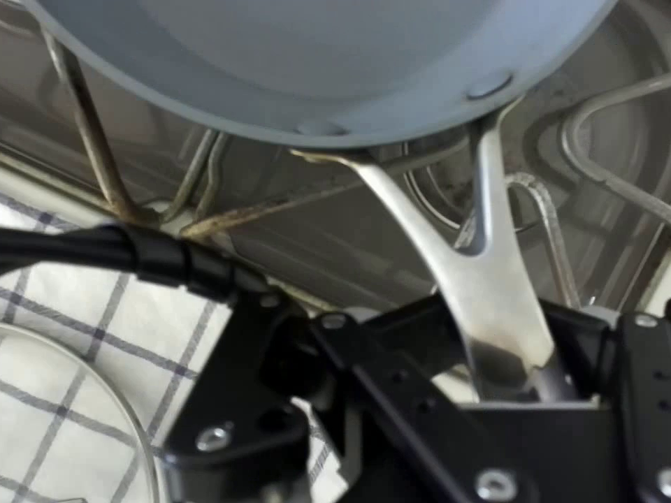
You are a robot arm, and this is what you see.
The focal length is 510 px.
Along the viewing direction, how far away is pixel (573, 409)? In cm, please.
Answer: 9.1 cm
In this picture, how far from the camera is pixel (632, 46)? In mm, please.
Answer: 240 mm
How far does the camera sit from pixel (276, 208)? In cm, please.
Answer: 20.4 cm
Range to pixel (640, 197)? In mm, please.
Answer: 207 mm
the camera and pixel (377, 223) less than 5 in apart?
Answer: nope
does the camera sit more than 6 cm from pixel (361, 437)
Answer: yep
